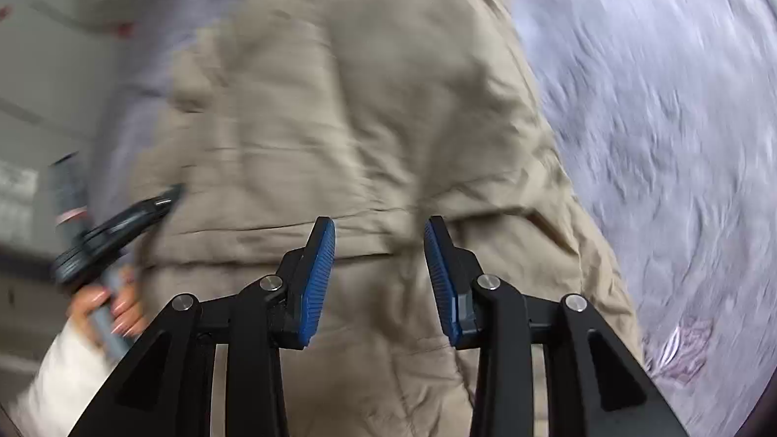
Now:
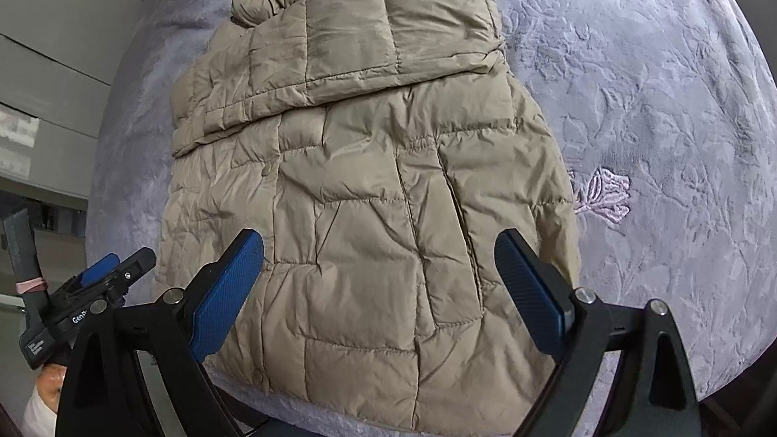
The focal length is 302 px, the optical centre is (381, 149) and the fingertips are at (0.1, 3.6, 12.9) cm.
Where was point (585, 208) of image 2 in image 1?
[654, 375]
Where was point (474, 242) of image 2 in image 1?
out of view
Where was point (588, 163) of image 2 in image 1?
[669, 320]
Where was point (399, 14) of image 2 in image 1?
[364, 111]
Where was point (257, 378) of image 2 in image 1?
out of view
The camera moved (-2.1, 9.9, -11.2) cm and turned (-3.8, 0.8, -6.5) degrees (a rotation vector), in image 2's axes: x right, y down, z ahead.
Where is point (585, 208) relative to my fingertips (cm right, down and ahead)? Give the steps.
Same point in image 1: (654, 375)
Lens distortion: too large to triangulate
Depth by eye: about 20.2 cm
Right of the camera: about 16.6 cm
Down from the camera: about 4.8 cm
Offset = (right, down, depth) - fingertips = (16.6, 4.8, 20.2) - (0.1, 3.6, 12.9) = (16.5, 1.2, 7.3) cm
Between the fingers? no
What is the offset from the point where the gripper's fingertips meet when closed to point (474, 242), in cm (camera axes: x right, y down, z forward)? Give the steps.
Same point in image 1: out of view, so can't triangulate
Depth by eye: about 19.9 cm
Right of the camera: about 6.6 cm
Down from the camera: about 6.6 cm
Offset = (right, down, depth) - fingertips = (6.6, 6.6, 19.9) - (0.1, 3.6, 12.9) = (6.5, 3.0, 7.0) cm
Between the fingers? no
